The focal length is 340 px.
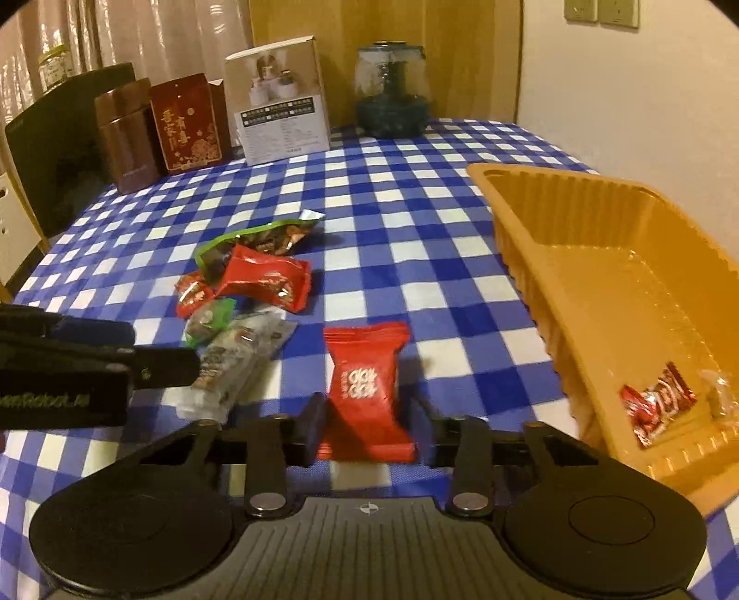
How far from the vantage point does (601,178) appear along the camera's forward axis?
0.789 ft

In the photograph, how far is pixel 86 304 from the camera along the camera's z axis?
0.259 metres

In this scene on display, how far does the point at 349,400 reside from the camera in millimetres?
135

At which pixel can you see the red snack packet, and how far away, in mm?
(367,397), 135 mm

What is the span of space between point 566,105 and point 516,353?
1.685 feet

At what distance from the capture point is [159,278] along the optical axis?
280mm

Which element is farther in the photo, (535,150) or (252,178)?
(535,150)

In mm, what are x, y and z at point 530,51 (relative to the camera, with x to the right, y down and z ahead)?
(313, -514, 458)

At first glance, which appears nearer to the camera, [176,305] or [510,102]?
[176,305]

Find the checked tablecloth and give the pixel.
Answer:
(416, 194)

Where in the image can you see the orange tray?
(522, 259)

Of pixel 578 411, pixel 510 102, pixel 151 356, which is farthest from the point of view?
pixel 510 102

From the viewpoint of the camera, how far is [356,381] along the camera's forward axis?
138 millimetres

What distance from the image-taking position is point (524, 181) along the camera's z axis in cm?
24.3

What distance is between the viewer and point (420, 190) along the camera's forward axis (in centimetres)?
35.8

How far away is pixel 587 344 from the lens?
11.6 centimetres

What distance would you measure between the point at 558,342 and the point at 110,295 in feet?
1.213

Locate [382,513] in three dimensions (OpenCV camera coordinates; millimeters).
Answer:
(3, 35, 55)

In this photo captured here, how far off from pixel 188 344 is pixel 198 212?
0.760ft

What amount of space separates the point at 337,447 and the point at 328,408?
0.056 feet
